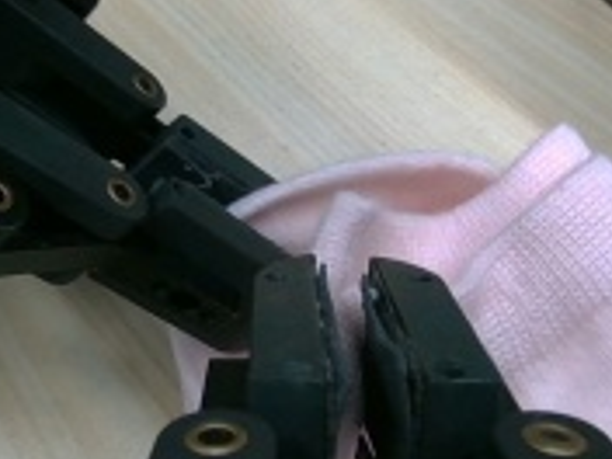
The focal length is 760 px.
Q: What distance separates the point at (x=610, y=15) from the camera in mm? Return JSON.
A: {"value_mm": 202}
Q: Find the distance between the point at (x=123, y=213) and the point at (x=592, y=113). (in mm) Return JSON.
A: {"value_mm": 124}
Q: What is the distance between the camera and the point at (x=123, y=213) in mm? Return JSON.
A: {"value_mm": 112}
